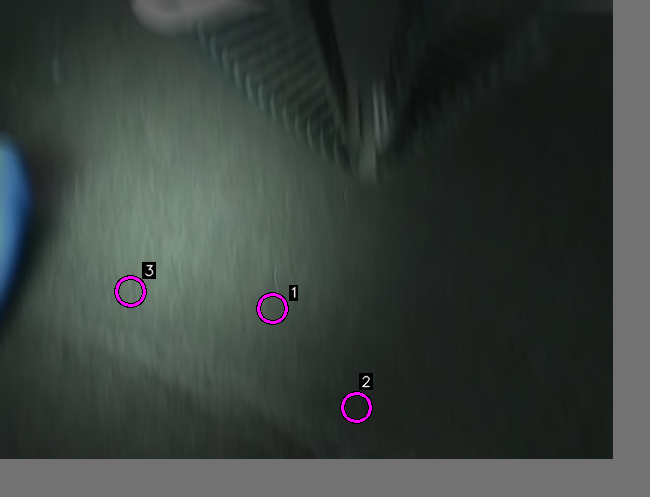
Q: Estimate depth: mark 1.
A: approx. 21.7 cm
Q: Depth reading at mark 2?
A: approx. 20.5 cm
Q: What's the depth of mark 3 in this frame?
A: approx. 22.9 cm
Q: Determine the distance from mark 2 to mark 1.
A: approx. 5.0 cm
